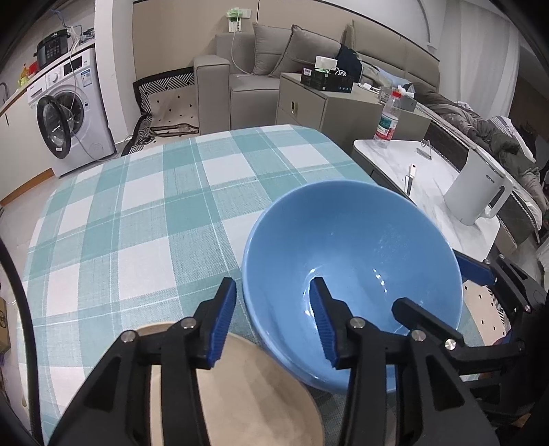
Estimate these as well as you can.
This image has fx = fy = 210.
The blue bowl at (350,254) is how far from the camera? Roughly is fine.
20 cm
The table at (137,213) is how far from the camera? Roughly is fine.
27 cm
The beige plate at (253,395) is how far from the camera? Roughly is fine.
13 cm
Pixel (259,370) is how far from the camera? Roughly is fine.
14 cm
